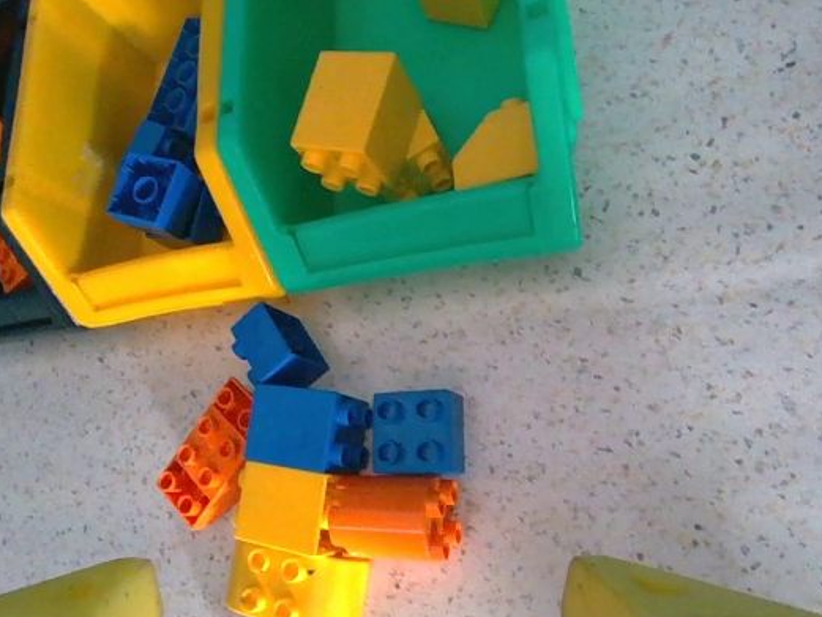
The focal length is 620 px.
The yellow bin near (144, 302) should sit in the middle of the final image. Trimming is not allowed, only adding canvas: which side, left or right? Left.
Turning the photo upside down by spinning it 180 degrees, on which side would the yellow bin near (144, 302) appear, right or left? Right.
